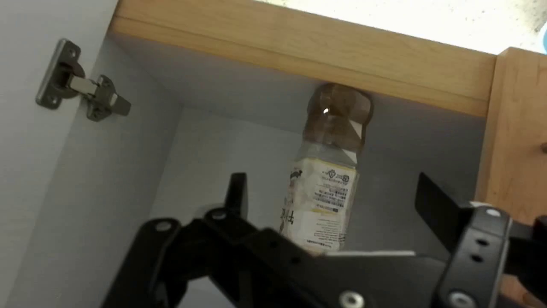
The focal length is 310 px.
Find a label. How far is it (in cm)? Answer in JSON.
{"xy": [316, 208], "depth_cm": 29.5}
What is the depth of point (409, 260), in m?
0.095
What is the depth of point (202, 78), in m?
0.401
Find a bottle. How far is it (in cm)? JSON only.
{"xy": [323, 178], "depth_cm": 29.9}
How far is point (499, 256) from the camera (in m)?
0.087
